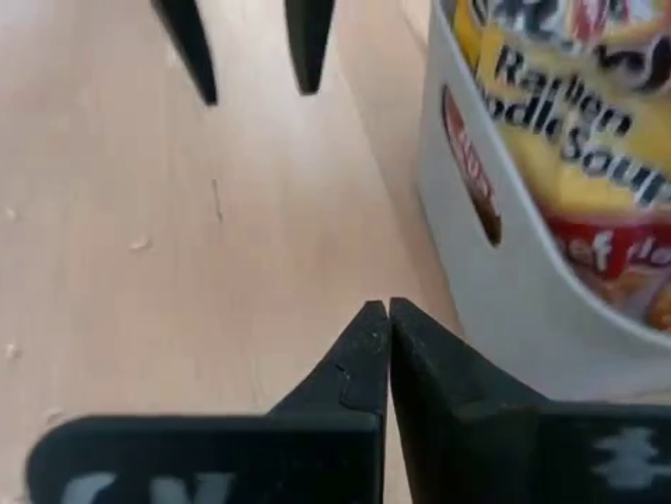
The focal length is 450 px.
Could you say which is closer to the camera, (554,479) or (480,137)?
(554,479)

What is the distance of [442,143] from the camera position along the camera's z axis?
163mm

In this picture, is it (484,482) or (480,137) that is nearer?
(484,482)

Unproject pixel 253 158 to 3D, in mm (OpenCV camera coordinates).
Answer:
(-38, -43, 211)

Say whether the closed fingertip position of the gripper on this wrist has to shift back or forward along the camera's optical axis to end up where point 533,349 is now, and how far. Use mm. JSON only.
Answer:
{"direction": "forward", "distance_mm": 21}

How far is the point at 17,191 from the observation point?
198 millimetres

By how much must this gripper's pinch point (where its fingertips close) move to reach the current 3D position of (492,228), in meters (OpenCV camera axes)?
(0.035, -0.025, 0.025)

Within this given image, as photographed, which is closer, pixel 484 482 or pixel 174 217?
pixel 484 482

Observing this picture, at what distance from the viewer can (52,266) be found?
179 mm

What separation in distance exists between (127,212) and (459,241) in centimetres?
13.7

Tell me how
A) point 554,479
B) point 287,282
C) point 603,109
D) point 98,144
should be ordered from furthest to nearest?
point 98,144 > point 287,282 > point 603,109 > point 554,479

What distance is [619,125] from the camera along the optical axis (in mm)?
96

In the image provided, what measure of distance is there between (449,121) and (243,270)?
3.72 inches

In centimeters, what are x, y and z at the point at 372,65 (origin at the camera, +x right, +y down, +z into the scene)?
(2.0, -10.2, 24.8)

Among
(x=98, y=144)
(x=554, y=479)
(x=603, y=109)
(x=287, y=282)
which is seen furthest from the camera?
(x=98, y=144)

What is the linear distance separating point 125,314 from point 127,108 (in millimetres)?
113

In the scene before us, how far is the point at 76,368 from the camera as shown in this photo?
0.158 m

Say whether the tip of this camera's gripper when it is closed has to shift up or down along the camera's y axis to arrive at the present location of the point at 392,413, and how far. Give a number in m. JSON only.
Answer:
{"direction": "down", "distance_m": 0.034}

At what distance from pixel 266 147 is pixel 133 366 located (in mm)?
111

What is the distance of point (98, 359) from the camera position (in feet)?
0.525

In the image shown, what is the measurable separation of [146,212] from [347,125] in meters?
0.102

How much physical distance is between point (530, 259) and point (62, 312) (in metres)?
0.162

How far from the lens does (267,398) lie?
0.154 meters

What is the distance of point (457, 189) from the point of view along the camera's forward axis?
0.156 metres

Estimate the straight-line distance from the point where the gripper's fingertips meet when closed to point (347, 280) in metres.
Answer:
0.070

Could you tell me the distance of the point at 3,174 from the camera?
0.203 meters

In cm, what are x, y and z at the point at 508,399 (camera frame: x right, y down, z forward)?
(2.3, 2.0, 6.1)
